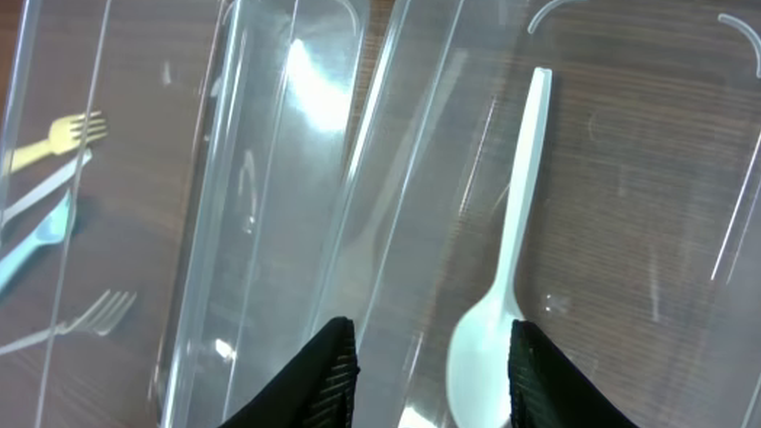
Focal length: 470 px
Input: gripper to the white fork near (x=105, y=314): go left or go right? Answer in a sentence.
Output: The side of the gripper that the white fork near (x=105, y=314) is on is the left.
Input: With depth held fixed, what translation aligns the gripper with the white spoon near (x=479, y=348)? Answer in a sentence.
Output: Pointing the fingers straight at the white spoon near (x=479, y=348) calls for a shift of 0.9 in right and 4.1 in down.
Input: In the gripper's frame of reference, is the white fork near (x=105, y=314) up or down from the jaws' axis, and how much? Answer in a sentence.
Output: The TCP, moving up or down in the end effector's frame to center on the white fork near (x=105, y=314), needs to go 6.0 in down.
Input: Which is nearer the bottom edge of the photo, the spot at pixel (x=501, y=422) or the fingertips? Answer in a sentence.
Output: The spot at pixel (x=501, y=422) is nearer the bottom of the photo than the fingertips.
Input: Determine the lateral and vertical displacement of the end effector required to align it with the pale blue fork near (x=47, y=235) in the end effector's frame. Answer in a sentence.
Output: The in-plane displacement from the gripper axis to the pale blue fork near (x=47, y=235) amounts to 11.2 in left and 4.6 in down.
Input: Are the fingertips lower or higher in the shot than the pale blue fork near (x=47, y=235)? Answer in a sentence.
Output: In the shot, the fingertips appear lower than the pale blue fork near (x=47, y=235).
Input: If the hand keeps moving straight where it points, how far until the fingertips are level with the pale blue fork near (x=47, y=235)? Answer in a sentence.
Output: The along-axis distance from the fingertips to the pale blue fork near (x=47, y=235) works out to 8.5 in.
